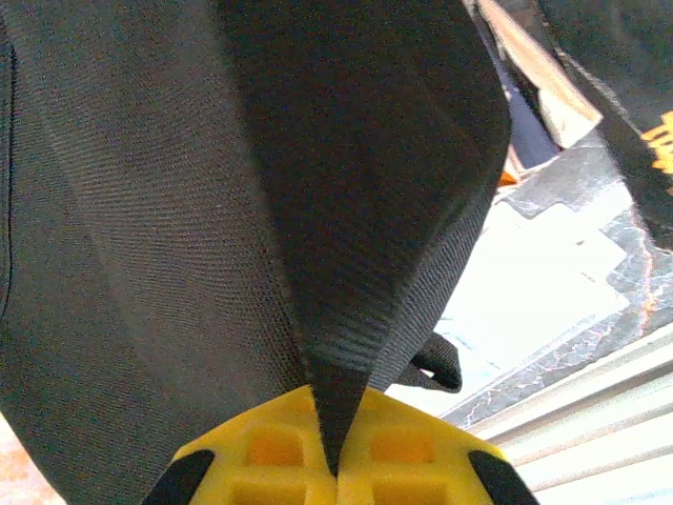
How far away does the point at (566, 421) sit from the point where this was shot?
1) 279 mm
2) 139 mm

1) 279 mm

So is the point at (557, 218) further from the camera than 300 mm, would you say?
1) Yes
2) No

2) No

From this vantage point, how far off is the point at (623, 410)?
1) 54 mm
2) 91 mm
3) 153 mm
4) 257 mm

4) 257 mm

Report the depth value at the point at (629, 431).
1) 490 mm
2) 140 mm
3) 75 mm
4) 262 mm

4) 262 mm

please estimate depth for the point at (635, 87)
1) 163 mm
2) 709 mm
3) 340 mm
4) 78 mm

1) 163 mm

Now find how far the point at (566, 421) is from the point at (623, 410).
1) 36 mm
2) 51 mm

1) 36 mm

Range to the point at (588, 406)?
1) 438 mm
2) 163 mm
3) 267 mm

3) 267 mm

